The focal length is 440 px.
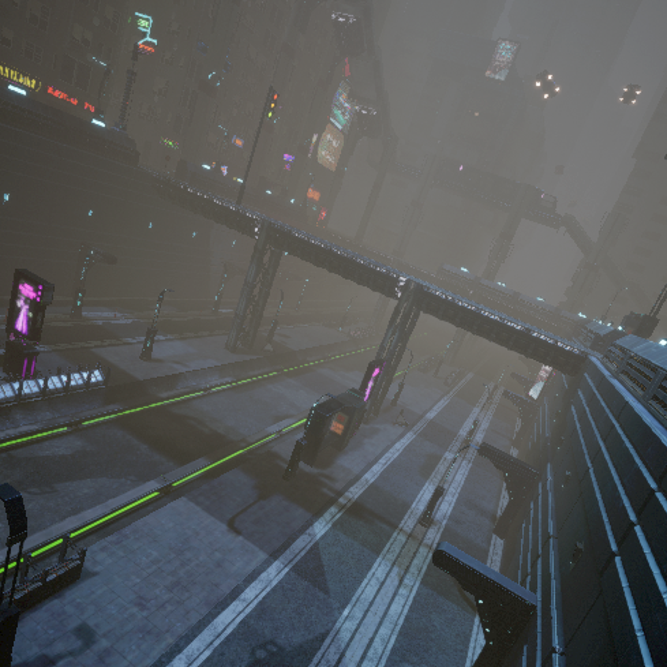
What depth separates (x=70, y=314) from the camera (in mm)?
36256

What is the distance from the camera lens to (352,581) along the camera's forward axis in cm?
1846

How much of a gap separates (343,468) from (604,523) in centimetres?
1778

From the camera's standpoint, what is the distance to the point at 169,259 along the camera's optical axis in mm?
47463

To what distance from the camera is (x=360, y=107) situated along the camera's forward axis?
70.2 metres

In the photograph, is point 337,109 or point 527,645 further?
point 337,109

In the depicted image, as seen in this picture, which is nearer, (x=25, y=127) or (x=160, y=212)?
(x=25, y=127)

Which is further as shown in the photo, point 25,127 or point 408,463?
point 25,127

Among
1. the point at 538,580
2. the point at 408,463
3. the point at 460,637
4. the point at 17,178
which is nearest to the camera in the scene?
the point at 538,580

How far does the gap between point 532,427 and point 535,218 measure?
152 ft

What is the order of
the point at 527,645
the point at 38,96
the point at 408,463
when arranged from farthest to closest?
the point at 38,96 → the point at 408,463 → the point at 527,645

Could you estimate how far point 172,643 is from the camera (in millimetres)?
13816

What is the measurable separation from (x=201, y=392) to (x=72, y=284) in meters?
16.7

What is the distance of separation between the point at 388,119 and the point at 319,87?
12.4 metres

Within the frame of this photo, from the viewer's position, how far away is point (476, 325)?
29.9 meters

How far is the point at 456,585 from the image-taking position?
2016 cm

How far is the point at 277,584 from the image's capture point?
56.4 feet

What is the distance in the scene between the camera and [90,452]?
909 inches

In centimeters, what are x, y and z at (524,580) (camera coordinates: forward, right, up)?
(1642, 771, -996)

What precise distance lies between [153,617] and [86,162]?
34288mm

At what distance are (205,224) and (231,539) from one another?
38347mm

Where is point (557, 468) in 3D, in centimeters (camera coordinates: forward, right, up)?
(2120, 1155, -698)

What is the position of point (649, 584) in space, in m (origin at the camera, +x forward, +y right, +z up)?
(7.61, 6.07, -4.82)
